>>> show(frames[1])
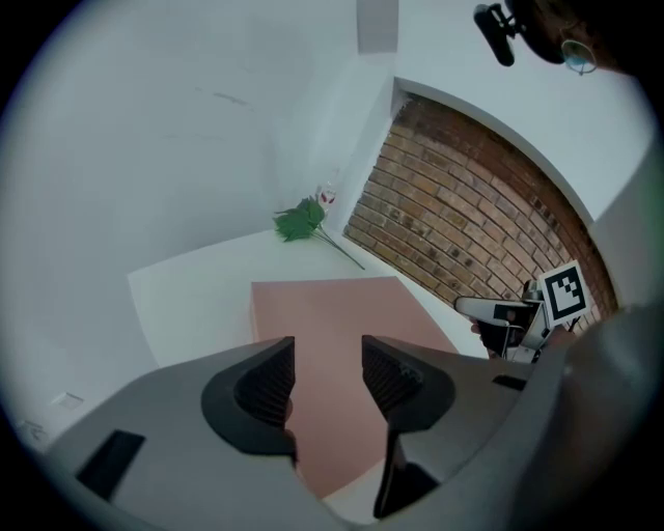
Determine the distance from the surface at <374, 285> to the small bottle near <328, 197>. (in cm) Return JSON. {"result_cm": 33.8}
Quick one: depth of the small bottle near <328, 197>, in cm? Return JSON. {"result_cm": 49.2}
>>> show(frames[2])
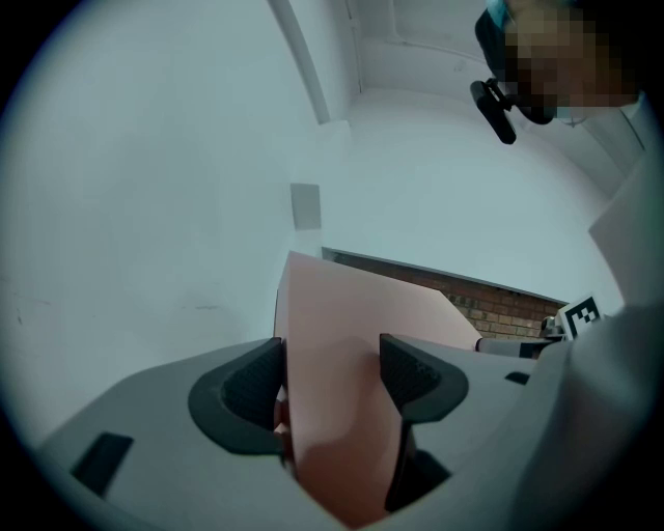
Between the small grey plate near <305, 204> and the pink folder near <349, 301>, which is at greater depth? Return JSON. {"result": "small grey plate"}
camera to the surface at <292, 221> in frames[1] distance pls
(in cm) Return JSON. {"result_cm": 41.5}
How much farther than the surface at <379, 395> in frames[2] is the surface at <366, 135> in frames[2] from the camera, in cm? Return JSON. {"result_cm": 80.1}
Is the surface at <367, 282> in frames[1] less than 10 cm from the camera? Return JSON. {"result": false}
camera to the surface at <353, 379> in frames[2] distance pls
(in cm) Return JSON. {"result_cm": 8.2}
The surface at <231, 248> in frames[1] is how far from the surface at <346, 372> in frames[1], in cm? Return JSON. {"result_cm": 34.4}
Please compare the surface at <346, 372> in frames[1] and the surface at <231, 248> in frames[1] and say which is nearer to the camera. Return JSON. {"result": "surface at <346, 372> in frames[1]"}
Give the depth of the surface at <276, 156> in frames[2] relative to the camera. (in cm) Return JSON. {"result_cm": 54.3}
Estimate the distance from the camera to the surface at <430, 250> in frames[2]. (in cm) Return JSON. {"result_cm": 68.7}
